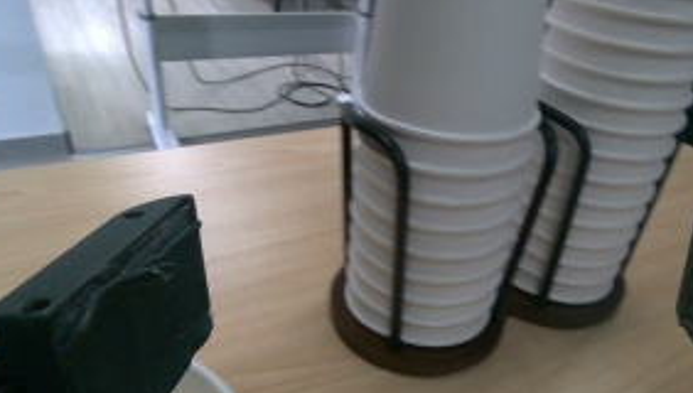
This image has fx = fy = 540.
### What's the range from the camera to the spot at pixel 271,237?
~37.9 cm

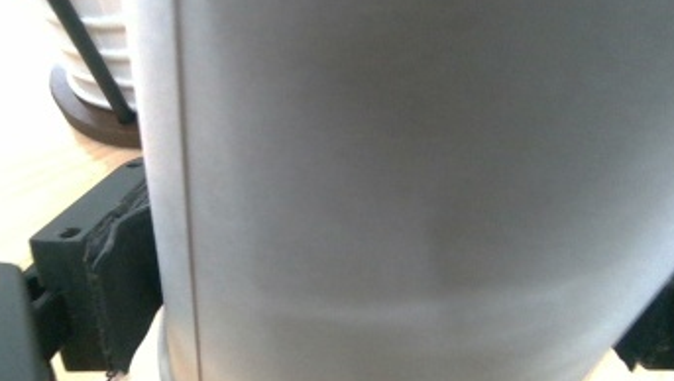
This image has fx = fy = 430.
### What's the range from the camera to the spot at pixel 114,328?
~7.2 cm

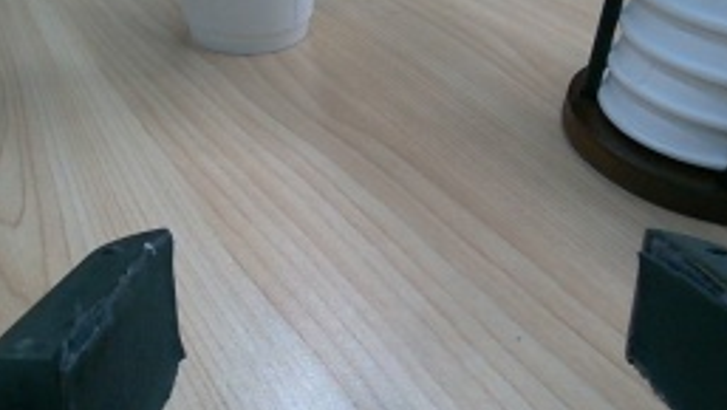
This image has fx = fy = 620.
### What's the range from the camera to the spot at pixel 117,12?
~32.2 cm

